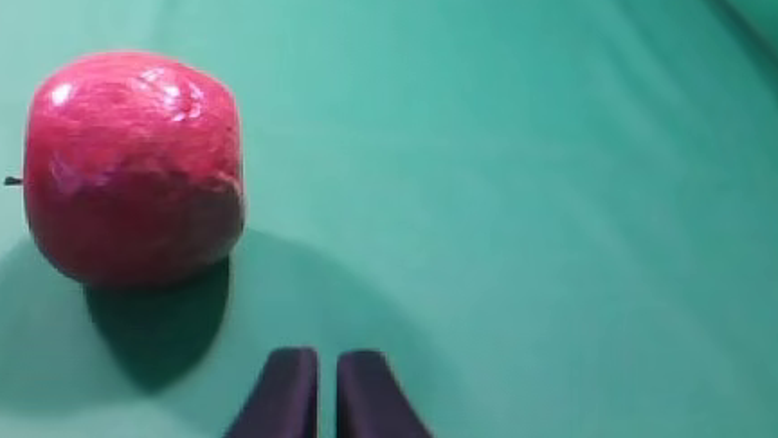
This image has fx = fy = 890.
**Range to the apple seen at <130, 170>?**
26.8 cm

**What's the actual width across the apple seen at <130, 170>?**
6.7 cm

